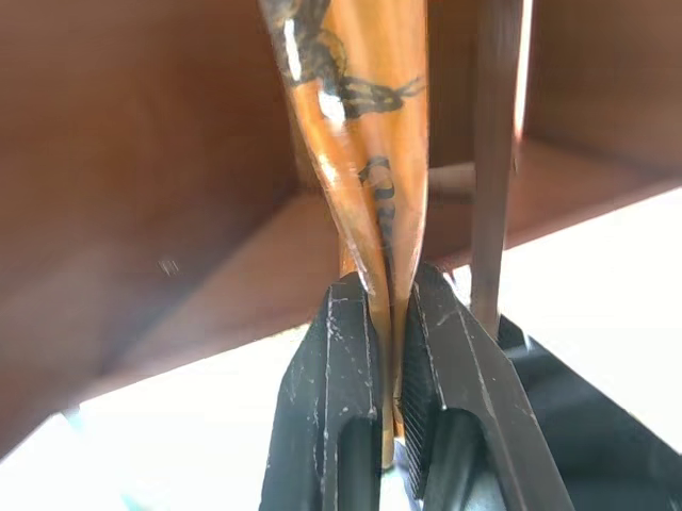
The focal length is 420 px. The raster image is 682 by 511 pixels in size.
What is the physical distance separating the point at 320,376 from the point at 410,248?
2.5 centimetres

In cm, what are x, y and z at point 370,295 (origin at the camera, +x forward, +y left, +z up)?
(7.3, -0.5, -0.7)

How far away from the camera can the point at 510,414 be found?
0.060 meters

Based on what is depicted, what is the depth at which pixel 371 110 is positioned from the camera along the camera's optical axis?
0.193ft

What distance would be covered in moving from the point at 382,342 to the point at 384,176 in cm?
3.1

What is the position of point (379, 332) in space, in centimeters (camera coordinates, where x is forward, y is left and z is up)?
(7.6, -0.7, -1.4)

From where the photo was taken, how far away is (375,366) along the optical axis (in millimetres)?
67

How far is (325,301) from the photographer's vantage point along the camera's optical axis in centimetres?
7.6

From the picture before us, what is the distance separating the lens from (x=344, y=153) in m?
0.061

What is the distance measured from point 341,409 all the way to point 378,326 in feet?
0.062

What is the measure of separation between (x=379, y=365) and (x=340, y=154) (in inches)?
1.45

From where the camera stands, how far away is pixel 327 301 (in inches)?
2.98

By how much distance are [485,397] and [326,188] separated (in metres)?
0.039

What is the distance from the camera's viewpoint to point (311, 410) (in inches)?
2.43

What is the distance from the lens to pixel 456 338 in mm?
68

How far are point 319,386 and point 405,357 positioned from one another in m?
0.019

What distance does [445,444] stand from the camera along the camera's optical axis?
0.063m

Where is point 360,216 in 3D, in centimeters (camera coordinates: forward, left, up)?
(6.5, -0.3, 0.6)
